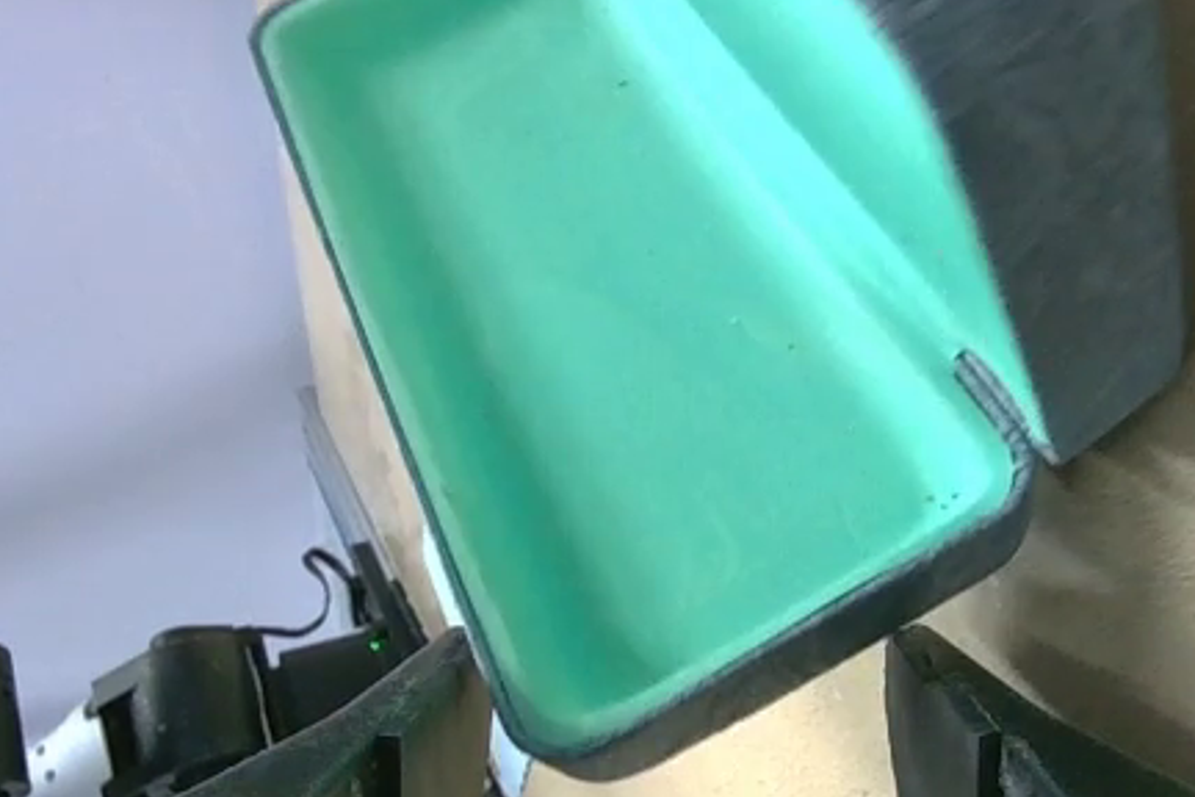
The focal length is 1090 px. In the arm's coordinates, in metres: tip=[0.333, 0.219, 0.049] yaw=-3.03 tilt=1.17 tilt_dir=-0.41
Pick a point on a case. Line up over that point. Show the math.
Case: at (748, 239)
Going straight down, the gripper lands at: (916, 588)
Error right in the image ≈ -0.017 m
Error up in the image ≈ 0.051 m
Image right, in the arm's axes = (cos(yaw), sin(yaw)) = (cos(-3.03), sin(-3.03)) = (-0.994, -0.111)
Image up, in the arm's axes = (-sin(yaw), cos(yaw)) = (0.111, -0.994)
Move = error right × image right + error up × image up = -0.017 × (-0.994, -0.111) + 0.051 × (0.111, -0.994) = (0.023, -0.049) m
New position = tip + move = (0.333, 0.219) + (0.023, -0.049) = (0.356, 0.170) m
Length of the move = √(0.023² + (-0.049)²) = 0.054 m
Lined up before moving (within 0.02 m)? 0.054 ≥ 0.02, so no
